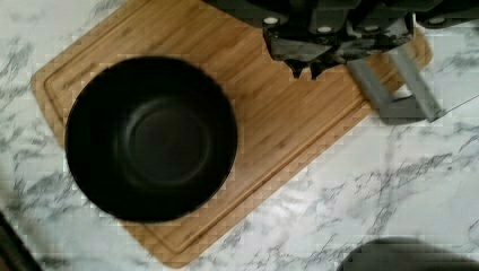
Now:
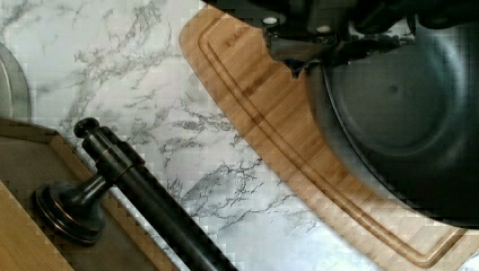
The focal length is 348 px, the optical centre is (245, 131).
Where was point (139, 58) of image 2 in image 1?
[8, 89]
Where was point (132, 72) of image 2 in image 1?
[1, 100]
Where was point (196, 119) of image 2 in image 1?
[41, 137]
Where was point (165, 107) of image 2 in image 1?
[21, 126]
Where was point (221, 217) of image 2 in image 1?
[50, 208]
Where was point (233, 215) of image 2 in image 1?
[59, 207]
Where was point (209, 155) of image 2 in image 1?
[47, 164]
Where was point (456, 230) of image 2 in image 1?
[199, 228]
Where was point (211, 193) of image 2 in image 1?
[46, 191]
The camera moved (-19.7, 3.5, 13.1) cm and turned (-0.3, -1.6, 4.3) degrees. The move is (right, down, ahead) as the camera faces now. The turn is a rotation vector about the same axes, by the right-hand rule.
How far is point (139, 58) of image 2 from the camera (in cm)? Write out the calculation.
In image 1: (8, 89)
Lens distortion: small
With the camera's turn undone = (8, 89) rotated by (0.3, 1.6, -4.3) degrees = (19, 105)
Disparity in x = 19 − 139 = -120 px
Pixels from centre = 19 − 245 = -226 px
Depth = (focal length × move right − pixels from centre × move ahead) ÷ disparity = (348 × (-19.7) − (-226) × 13.1) ÷ (-120) = (-6855.6 − (-2960.6)) ÷ (-120) = -3895 ÷ (-120) = 32.5 cm
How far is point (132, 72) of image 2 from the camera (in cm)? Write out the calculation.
In image 1: (1, 100)
Lens distortion: small
With the camera's turn undone = (1, 100) rotated by (0.3, 1.6, -4.3) degrees = (13, 116)
Disparity in x = 13 − 132 = -119 px
Pixels from centre = 13 − 245 = -232 px
Depth = (focal length × move right − pixels from centre × move ahead) ÷ disparity = (348 × (-19.7) − (-232) × 13.1) ÷ (-119) = (-6855.6 − (-3039.2)) ÷ (-119) = -3816.4 ÷ (-119) = 32.1 cm
